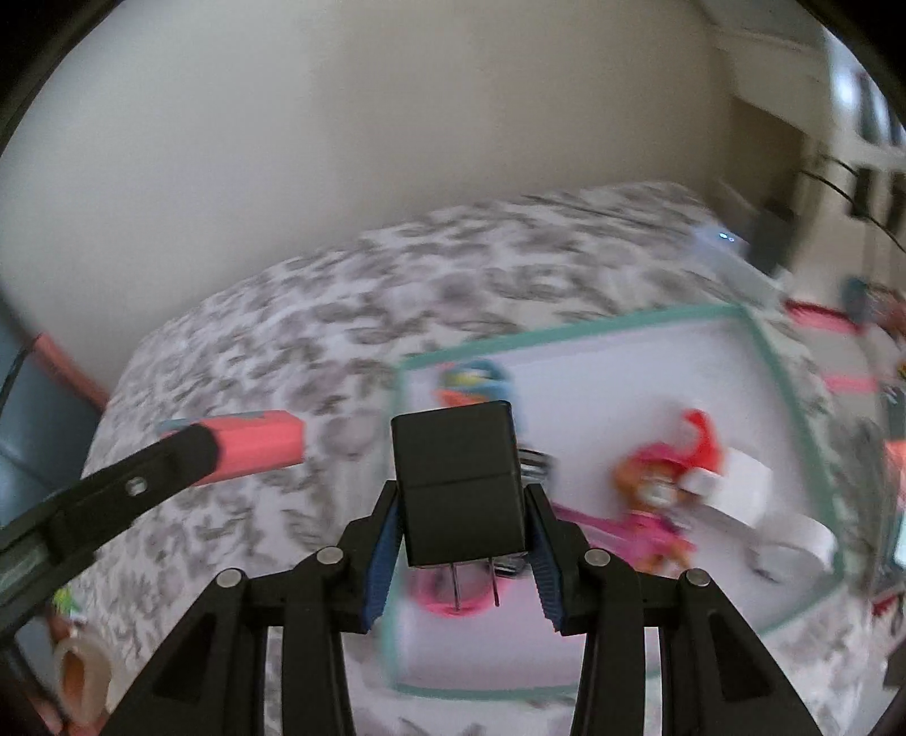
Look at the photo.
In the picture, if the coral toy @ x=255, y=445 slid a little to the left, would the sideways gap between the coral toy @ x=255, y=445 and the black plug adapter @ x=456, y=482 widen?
yes
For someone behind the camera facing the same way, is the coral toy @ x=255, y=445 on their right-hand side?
no
